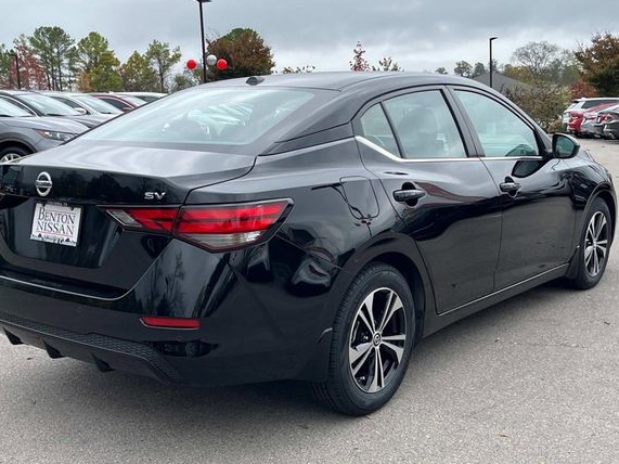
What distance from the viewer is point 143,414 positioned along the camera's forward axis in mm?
3455

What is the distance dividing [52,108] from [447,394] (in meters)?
11.2

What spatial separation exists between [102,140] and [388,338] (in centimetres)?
175

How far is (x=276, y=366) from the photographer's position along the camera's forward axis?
9.77 ft

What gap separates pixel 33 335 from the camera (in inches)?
122

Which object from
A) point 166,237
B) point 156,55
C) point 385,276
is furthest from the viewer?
point 156,55

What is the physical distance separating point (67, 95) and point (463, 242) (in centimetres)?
1360

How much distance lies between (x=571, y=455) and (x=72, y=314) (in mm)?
2181

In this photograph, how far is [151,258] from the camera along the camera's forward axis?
2.78m

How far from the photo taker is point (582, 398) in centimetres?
362

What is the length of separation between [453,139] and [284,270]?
5.51 ft

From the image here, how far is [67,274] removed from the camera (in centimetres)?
299

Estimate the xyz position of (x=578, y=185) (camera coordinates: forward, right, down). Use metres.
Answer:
(5.15, 1.92, -0.33)

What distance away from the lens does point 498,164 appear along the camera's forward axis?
4.36 m

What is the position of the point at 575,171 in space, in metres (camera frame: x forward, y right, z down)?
(5.14, 1.89, -0.43)

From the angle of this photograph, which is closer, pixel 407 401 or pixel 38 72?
pixel 407 401

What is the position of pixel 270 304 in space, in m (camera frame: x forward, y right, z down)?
(2.87, -0.16, 0.29)

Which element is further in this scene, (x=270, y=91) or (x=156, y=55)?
(x=156, y=55)

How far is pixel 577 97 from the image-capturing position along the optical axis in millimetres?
48008

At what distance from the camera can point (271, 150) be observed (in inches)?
123

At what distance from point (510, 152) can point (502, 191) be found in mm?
445

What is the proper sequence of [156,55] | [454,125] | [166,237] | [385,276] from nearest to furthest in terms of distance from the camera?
[166,237]
[385,276]
[454,125]
[156,55]

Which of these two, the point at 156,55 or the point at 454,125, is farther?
the point at 156,55
